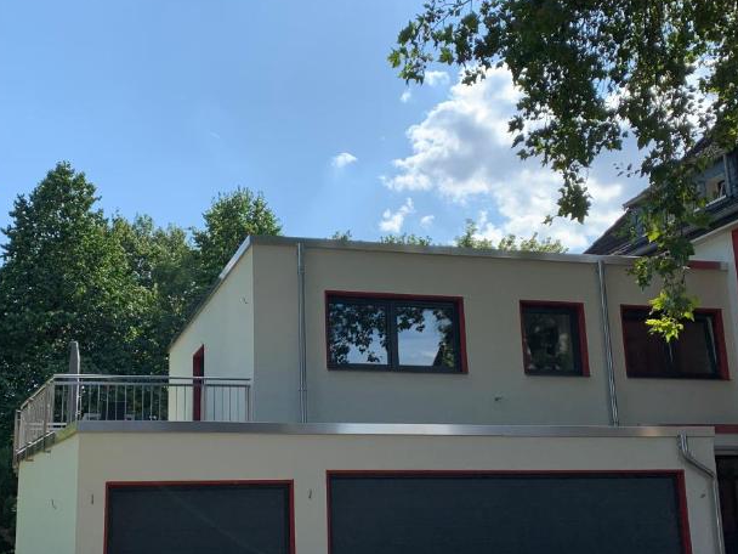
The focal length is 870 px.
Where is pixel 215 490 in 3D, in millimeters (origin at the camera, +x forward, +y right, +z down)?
(11214, -2030, 2816)

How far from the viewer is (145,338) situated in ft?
111

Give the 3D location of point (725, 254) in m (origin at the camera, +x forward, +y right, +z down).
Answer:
(17.19, 6.75, -0.41)

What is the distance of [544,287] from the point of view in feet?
51.6

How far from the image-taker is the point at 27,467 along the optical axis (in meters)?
15.5

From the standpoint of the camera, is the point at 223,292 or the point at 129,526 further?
the point at 223,292

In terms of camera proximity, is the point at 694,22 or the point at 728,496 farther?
the point at 728,496

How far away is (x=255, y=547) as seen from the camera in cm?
1120

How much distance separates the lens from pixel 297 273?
14052 millimetres

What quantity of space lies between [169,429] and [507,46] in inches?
246

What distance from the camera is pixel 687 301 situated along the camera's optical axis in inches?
416

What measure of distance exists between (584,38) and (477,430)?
554 cm

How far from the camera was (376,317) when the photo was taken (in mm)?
14646

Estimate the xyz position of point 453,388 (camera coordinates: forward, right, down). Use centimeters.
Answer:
(1465, 140, 187)

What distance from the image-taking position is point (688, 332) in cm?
1689

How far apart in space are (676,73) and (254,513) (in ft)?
24.4

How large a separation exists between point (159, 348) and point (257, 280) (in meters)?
21.2

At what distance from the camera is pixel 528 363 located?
15.3m

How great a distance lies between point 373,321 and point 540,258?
3425mm

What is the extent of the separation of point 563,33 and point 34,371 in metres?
26.3
